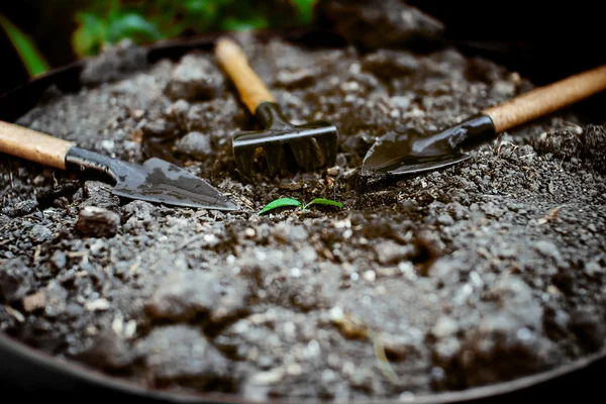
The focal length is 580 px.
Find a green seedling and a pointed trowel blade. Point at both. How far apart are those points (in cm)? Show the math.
Green seedling: at (298, 203), depth: about 30.1 cm
Pointed trowel blade: at (168, 186), depth: about 31.0 cm
Gap in the image plane: about 7.0 cm
Depth gap = 31.0 - 30.1 = 0.9 cm
Straight-line distance = sqrt(gap in the image plane^2 + depth gap^2) = sqrt(7.0^2 + 0.9^2) = 7.1 cm
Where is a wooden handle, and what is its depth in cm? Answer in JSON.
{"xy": [241, 74], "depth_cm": 39.1}
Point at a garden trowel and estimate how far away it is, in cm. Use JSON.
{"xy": [477, 127], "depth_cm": 33.3}
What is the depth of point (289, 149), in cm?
32.7
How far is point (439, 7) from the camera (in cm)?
44.9
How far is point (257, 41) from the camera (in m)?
0.451
